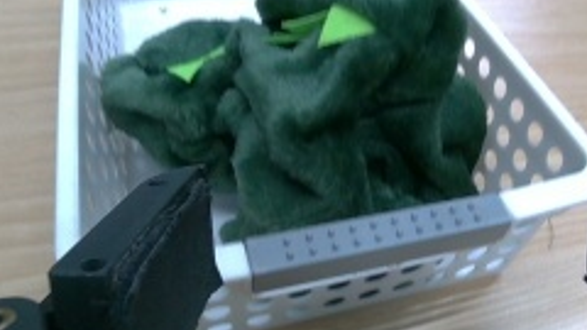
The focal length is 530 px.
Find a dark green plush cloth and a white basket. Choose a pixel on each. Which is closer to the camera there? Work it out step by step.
Dark green plush cloth: pixel (338, 128), depth ≈ 17.5 cm
White basket: pixel (316, 270), depth ≈ 14.7 cm
Depths: 14.7 < 17.5
Answer: white basket
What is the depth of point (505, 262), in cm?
22.4
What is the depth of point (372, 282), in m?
0.20
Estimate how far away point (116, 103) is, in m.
0.21
